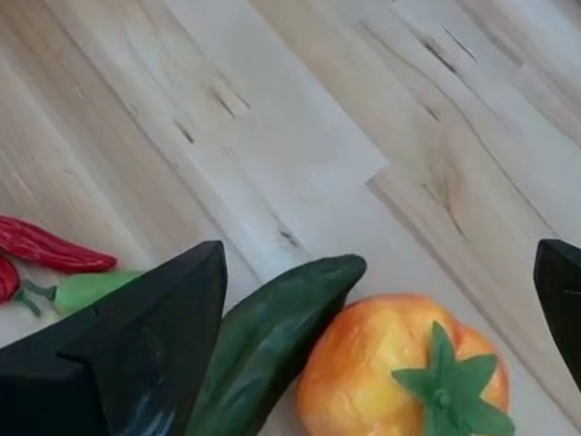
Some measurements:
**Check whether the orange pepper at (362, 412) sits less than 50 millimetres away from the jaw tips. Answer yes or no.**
no

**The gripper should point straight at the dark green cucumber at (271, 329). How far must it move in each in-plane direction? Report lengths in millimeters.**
left by 39 millimetres / down by 73 millimetres

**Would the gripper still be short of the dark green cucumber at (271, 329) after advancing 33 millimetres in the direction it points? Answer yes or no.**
yes

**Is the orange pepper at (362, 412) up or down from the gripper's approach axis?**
down

